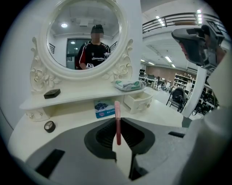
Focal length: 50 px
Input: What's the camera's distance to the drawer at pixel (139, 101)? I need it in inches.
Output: I'd say 9.1 in.
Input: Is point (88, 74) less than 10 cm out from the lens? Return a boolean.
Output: false
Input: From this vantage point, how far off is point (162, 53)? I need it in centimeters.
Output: 245.2 cm, roughly.
